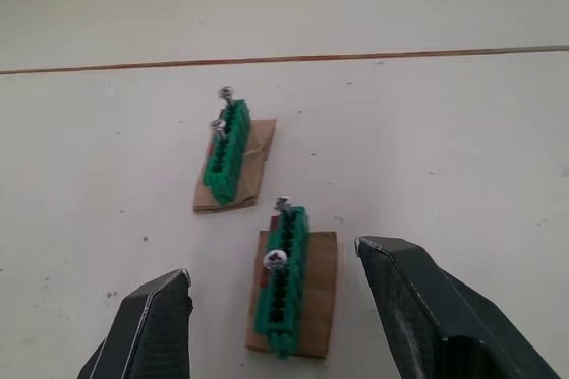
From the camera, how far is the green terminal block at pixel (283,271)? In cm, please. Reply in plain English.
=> In camera coordinates, the green terminal block at pixel (283,271) has a depth of 11.2 cm.
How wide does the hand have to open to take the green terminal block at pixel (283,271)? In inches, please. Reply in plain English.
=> Side to side, the width of the green terminal block at pixel (283,271) is about 0.5 in.
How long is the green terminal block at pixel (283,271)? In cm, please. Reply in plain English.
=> Physically, the green terminal block at pixel (283,271) is about 4.4 cm in length.
